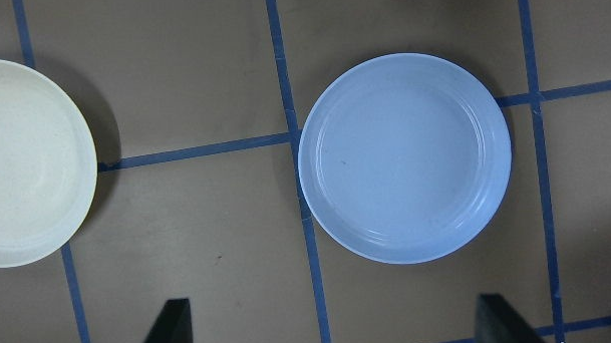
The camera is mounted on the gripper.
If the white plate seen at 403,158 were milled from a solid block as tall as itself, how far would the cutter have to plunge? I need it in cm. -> 1.5
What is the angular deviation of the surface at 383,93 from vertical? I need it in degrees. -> 78
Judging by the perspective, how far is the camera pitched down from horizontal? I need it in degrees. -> 81
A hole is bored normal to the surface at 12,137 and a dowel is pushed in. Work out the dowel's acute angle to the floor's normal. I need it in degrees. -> 1
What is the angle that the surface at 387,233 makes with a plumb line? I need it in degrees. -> 78
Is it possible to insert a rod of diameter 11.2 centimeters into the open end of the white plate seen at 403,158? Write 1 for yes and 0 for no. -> 1
